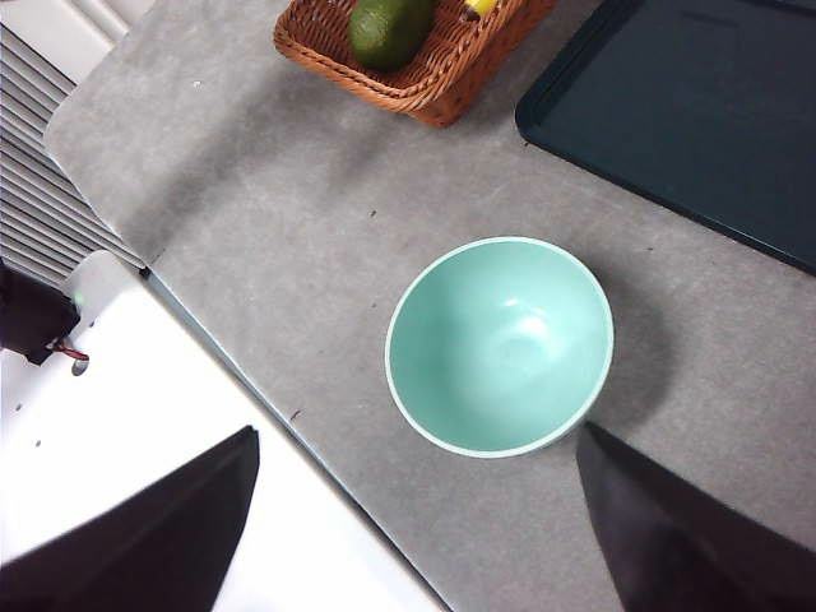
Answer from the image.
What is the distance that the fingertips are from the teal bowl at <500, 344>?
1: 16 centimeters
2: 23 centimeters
2
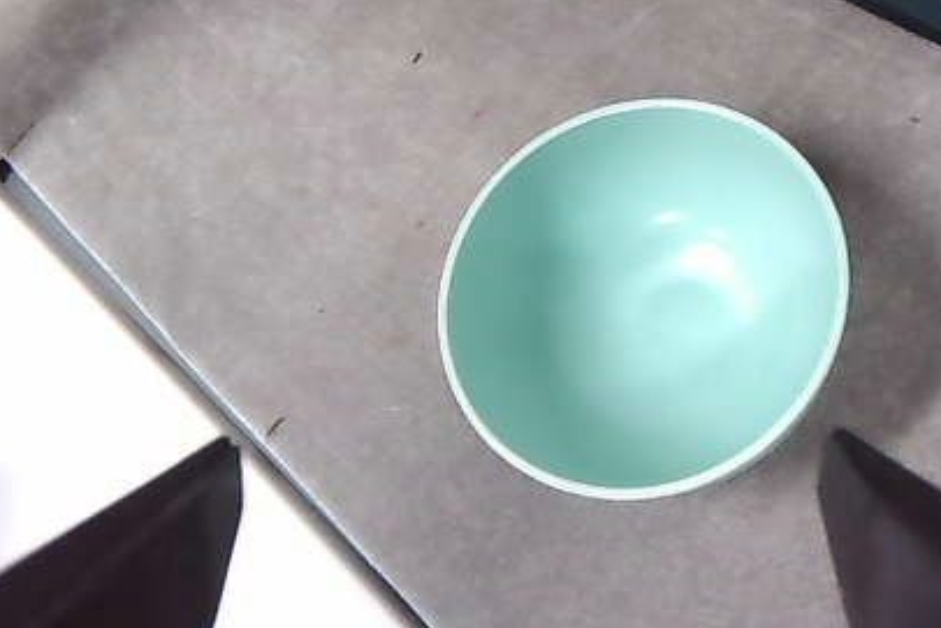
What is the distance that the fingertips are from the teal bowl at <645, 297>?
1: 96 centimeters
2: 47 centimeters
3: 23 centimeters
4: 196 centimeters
3
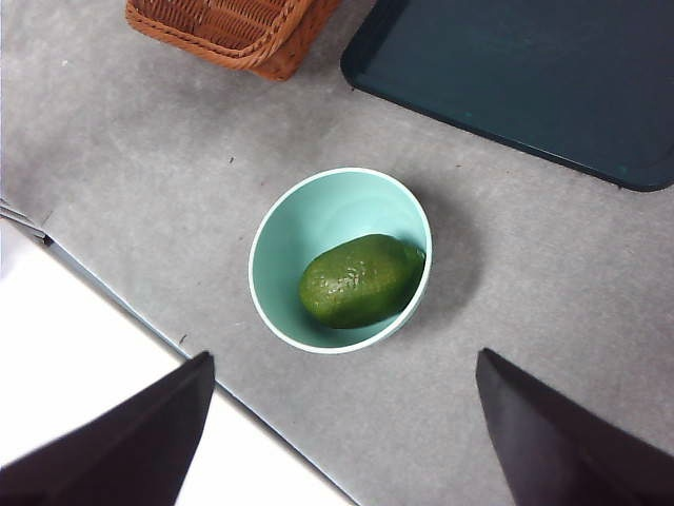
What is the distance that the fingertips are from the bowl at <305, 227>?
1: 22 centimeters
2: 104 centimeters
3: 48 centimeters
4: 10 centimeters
1
